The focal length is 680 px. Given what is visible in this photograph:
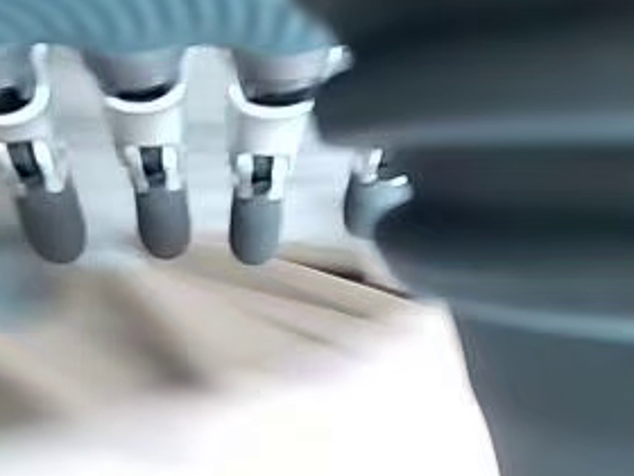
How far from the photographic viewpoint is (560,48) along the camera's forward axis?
0.049m

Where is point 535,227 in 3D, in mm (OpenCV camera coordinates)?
(17, -1, 60)

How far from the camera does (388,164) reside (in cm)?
6.6

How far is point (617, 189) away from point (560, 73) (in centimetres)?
1.2

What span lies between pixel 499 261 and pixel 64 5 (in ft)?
0.183

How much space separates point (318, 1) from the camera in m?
0.061

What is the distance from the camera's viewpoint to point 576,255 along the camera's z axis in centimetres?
5.8

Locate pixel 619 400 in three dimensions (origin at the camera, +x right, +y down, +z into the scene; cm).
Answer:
(3.0, 1.7, 7.3)

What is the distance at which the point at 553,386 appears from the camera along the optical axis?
7.1 centimetres

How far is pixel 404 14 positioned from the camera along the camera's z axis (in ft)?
0.178

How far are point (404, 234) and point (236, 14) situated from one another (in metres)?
0.030

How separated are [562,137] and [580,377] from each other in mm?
29

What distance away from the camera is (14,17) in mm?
82

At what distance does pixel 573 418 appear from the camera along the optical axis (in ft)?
0.234

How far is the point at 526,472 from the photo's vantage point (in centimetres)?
7.3

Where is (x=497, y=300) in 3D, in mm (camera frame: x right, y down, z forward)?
(16, 6, 64)
